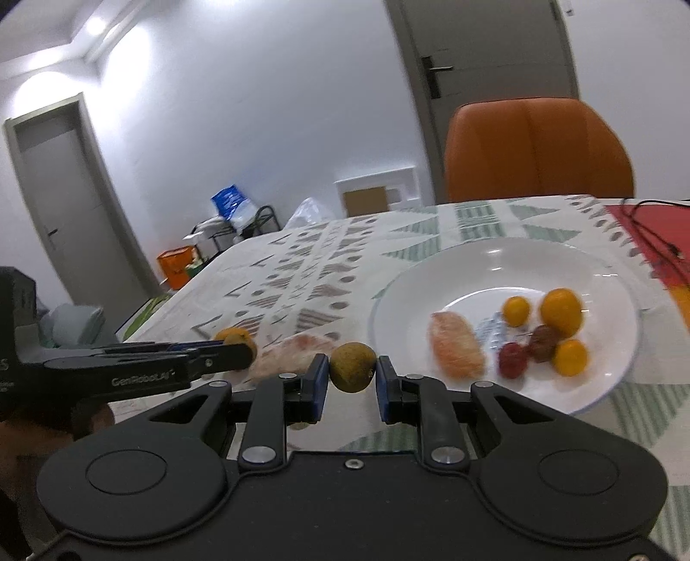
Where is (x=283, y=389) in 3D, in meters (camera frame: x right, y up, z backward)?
(-0.021, -0.030, -0.088)

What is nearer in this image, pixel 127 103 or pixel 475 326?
pixel 475 326

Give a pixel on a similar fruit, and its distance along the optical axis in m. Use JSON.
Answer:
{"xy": [352, 367], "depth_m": 0.128}

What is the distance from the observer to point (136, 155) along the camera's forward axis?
6.544 feet

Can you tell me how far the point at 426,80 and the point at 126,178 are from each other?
2.452 meters

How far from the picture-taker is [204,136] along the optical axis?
180.3 cm

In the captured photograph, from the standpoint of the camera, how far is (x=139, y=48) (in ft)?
4.830

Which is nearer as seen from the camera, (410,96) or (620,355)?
(620,355)

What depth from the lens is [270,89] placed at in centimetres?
155.3

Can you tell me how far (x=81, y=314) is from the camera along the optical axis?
47.69 inches

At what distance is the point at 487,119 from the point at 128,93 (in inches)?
101.73

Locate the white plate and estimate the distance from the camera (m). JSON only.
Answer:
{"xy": [613, 371], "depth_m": 0.140}

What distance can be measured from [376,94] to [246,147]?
0.864m

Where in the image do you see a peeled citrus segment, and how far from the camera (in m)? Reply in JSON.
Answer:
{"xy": [457, 350], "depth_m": 0.212}

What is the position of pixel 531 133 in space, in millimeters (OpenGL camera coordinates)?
(416, 356, -611)

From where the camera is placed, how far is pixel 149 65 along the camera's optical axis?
1546 mm

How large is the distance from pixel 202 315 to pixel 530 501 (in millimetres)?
432

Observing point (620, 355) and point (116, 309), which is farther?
point (116, 309)

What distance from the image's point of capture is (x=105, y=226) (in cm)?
206.5

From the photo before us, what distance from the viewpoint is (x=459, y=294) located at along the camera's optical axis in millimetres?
283
